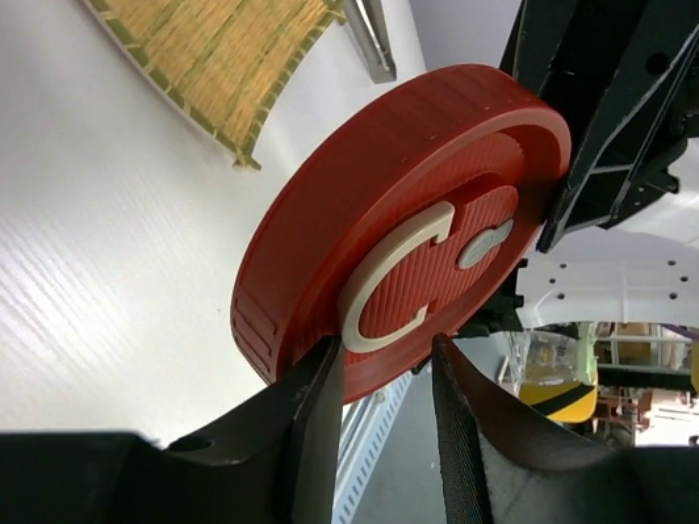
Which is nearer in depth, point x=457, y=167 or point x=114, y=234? point x=457, y=167
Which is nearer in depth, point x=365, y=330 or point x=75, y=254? point x=365, y=330
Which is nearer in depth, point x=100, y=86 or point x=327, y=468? point x=327, y=468
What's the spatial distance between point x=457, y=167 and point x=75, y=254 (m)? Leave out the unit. 0.237
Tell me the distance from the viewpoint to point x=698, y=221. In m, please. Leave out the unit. 0.349
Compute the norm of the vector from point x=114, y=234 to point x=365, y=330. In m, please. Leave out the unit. 0.217
